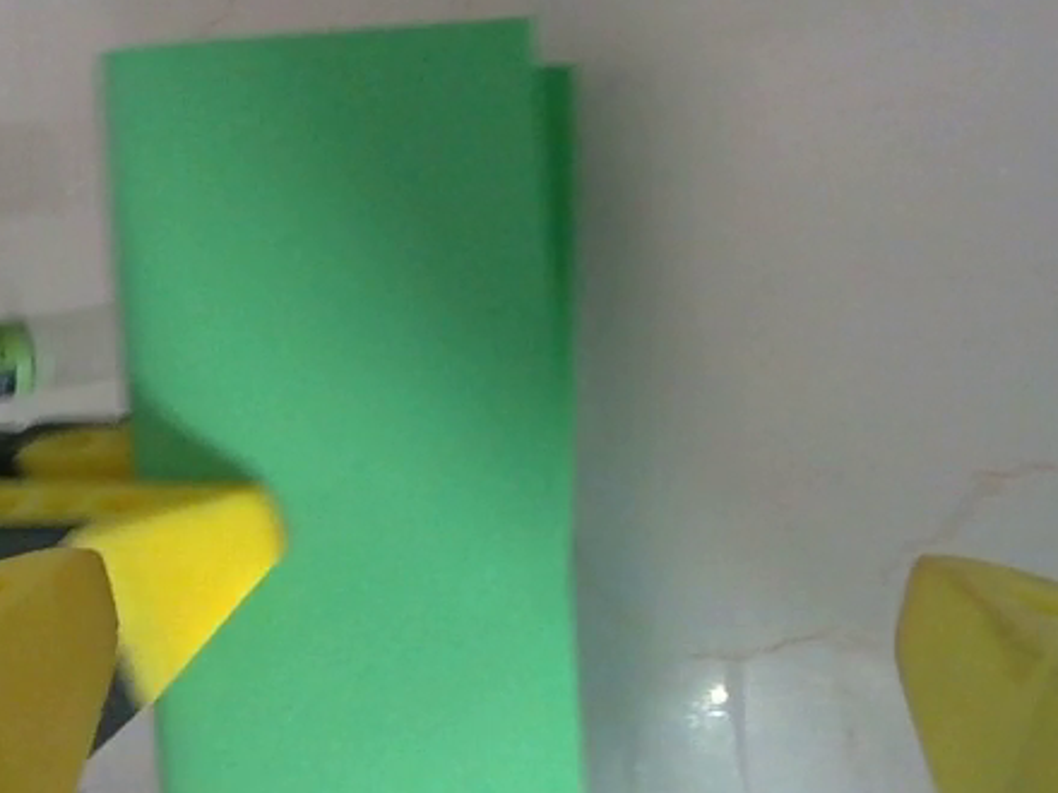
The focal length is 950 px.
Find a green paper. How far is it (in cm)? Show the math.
Pixel: (342, 205)
Endpoints: (138, 438), (568, 428)
Size in the image = √((568 - 138)² + (438 - 428)²) = 430 px
Real size ≈ 8.6 cm
Distance = focal length × real size / size in the image = 950 × 8.6 / 430 = 19.0 cm
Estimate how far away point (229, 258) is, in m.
0.181
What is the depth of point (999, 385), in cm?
15.5
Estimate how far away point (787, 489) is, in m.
0.188
